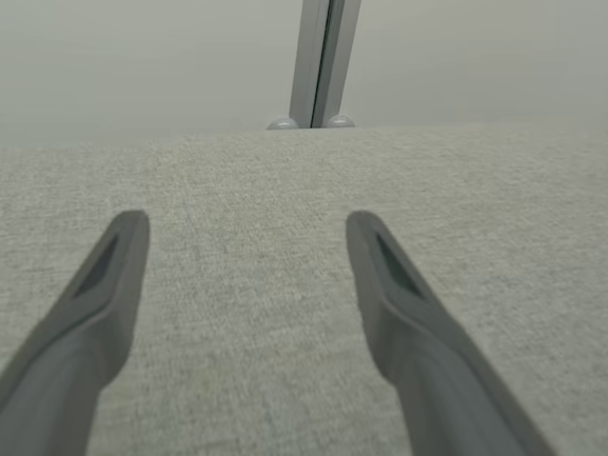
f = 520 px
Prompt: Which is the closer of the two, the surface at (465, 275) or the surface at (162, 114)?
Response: The surface at (465, 275) is nearer the lens.

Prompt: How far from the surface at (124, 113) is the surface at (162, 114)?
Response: 1.6 in or so.

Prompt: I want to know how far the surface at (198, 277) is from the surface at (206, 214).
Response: Just about 1.5 in.

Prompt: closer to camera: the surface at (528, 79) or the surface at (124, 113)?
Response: The surface at (124, 113) is nearer the lens.

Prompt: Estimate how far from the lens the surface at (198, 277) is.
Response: That's 6.4 in.

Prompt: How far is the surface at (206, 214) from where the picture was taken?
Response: Looks like 7.7 in.

